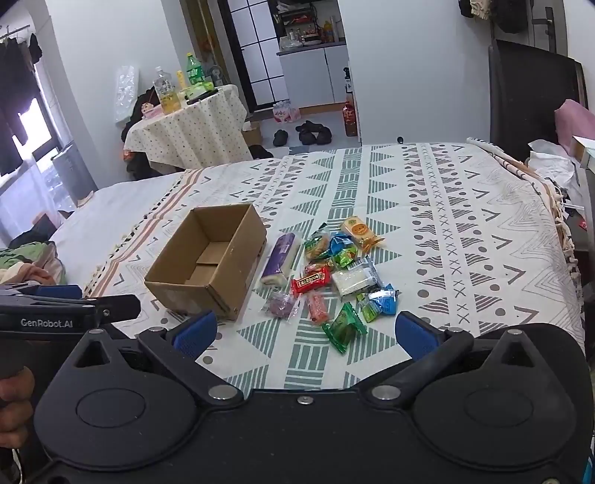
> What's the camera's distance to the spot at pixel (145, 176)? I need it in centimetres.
147.4 cm
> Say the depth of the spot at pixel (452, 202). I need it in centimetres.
53.9 cm
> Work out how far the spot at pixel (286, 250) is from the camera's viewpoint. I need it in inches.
19.4 in
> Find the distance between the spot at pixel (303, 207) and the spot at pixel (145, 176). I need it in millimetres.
1325 mm
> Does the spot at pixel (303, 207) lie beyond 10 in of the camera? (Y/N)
Y
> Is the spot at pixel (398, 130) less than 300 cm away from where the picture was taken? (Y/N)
Y
